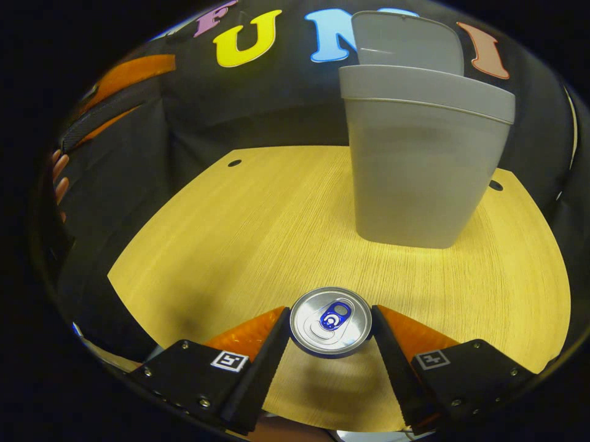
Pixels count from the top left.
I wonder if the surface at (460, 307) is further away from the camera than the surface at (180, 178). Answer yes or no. no
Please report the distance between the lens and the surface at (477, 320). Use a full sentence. Looking through the camera, the surface at (477, 320) is about 13.9 centimeters away.
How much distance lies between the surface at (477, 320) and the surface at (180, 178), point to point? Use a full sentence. Going straight from the surface at (477, 320) to the surface at (180, 178) covers 122.9 centimeters.
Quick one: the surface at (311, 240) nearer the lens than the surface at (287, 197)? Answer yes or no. yes
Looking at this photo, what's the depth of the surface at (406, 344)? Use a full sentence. Relative to the camera, the surface at (406, 344) sits at a depth of 7.3 centimeters.
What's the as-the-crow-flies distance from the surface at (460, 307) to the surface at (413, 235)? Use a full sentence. The distance separating the surface at (460, 307) and the surface at (413, 235) is roughly 14.4 centimeters.
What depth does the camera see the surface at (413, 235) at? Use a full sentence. The range from the camera to the surface at (413, 235) is 24.7 centimeters.
